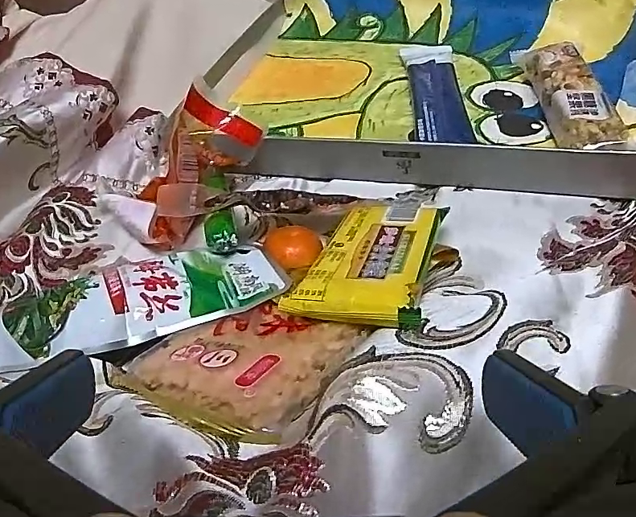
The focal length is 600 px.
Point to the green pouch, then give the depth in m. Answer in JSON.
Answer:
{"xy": [153, 300], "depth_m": 0.274}

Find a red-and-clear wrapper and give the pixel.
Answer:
(206,139)

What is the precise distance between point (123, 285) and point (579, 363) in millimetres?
204

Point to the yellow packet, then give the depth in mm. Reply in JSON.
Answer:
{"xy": [375, 264], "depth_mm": 266}

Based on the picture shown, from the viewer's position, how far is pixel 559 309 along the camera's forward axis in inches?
9.07

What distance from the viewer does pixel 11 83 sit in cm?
45.9

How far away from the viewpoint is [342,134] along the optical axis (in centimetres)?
43.1

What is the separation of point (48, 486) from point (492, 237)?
293 mm

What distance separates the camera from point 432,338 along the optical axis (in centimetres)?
22.6

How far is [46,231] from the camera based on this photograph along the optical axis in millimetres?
357

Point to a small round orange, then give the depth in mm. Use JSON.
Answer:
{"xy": [294, 245], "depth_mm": 322}

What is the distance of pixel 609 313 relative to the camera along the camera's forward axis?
22.3cm

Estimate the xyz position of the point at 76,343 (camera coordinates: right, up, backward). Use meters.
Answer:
(-0.107, -0.039, -0.253)

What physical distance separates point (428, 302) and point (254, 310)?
79mm

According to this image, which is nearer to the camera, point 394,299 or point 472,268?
point 394,299

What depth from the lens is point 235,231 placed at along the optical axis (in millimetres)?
319

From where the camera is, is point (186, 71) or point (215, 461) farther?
point (186, 71)

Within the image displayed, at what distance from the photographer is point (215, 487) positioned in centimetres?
17.8

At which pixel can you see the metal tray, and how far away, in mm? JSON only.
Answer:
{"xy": [459, 171], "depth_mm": 356}

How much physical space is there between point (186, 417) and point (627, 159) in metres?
0.269

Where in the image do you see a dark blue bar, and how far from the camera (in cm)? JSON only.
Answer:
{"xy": [435, 99], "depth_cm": 42.4}

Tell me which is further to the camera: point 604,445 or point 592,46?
point 592,46

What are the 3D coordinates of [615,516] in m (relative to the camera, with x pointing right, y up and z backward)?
(0.033, -0.029, -0.056)
